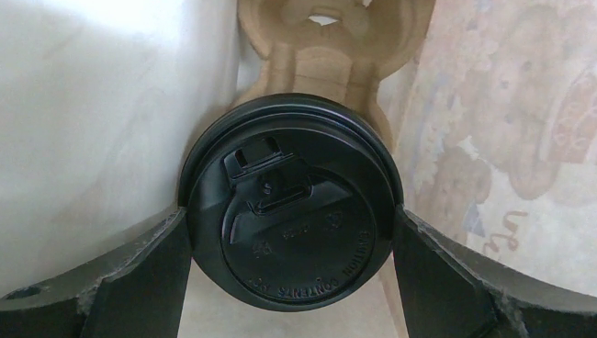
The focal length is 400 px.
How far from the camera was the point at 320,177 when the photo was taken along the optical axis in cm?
13.9

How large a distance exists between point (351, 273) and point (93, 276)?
0.310 ft

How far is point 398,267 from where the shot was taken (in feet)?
0.46

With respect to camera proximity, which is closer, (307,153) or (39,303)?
(39,303)

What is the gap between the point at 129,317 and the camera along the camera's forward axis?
0.289ft

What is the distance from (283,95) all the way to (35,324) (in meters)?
0.11

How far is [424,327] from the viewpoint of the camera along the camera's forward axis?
0.11m

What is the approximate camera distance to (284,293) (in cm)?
15.3

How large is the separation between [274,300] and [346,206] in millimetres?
48

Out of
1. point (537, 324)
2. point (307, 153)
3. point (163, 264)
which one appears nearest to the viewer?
point (537, 324)

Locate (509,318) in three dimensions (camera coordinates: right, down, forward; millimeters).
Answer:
(36, 25, 66)

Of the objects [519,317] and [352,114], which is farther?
[352,114]

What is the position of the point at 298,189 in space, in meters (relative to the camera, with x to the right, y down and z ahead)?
(0.000, 0.007, 0.140)

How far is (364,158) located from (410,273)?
0.04 meters

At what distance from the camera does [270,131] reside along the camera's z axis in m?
0.13

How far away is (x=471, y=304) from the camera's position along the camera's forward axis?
0.08 metres

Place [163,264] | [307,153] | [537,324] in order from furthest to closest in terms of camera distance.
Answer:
[307,153] > [163,264] > [537,324]

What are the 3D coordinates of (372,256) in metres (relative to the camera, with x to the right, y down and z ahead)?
(0.028, 0.033, 0.150)

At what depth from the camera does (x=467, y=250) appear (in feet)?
0.33

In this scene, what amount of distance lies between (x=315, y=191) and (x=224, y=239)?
0.04m

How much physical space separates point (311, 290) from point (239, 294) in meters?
0.03

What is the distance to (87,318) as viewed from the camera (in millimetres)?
71
